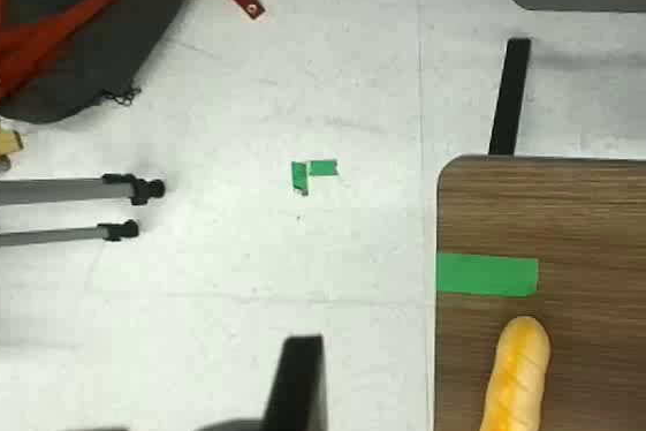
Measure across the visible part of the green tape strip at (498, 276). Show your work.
Actual size ≈ 6.1 cm
Edge pixels: (437, 272), (538, 279)
Size in pixels = √((538 − 437)² + (279 − 272)²) = 101 px
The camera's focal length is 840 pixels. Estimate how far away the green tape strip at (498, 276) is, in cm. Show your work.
Depth = focal length × actual size / size in pixels = 840 × 6.1 / 101 = 50.7 cm
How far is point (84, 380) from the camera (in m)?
1.471
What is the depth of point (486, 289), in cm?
51.0
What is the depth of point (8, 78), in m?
1.171
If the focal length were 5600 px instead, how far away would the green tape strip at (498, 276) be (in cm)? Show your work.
Depth = focal length × actual size / size in pixels = 5600 × 6.1 / 101 = 338.2 cm
